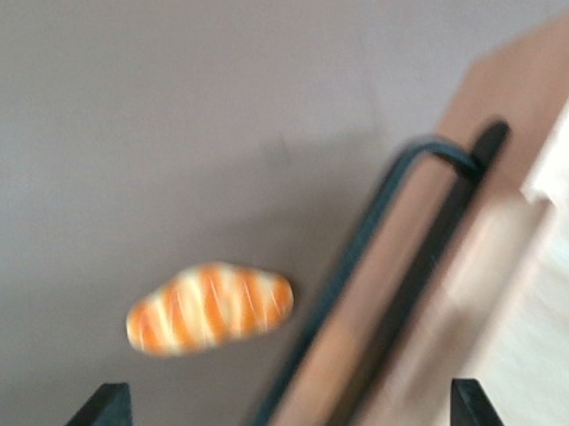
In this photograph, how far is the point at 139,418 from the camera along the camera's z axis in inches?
18.20

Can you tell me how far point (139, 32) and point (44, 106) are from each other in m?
0.095

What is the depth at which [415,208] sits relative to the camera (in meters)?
0.246

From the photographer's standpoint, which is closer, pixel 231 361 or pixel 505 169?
pixel 505 169

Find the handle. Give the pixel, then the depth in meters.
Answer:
(319, 319), 0.213 meters

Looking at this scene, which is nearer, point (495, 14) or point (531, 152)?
point (531, 152)

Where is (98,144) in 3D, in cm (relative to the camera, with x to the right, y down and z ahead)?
(-14.8, -5.5, 44.4)

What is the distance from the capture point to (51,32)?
1.430ft

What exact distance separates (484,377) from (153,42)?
348mm

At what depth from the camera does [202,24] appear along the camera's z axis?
0.444 meters

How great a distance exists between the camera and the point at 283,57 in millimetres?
450

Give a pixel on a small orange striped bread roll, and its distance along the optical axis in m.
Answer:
(213,307), 0.436 m

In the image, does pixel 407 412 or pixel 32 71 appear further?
pixel 32 71

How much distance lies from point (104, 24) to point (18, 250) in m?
0.192

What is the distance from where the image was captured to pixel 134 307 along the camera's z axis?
1.494 feet

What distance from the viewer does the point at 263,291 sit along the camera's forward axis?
17.51 inches

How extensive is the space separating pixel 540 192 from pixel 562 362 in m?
0.150

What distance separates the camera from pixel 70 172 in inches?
17.48

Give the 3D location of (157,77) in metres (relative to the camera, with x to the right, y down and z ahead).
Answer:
(-0.102, -0.110, 0.444)
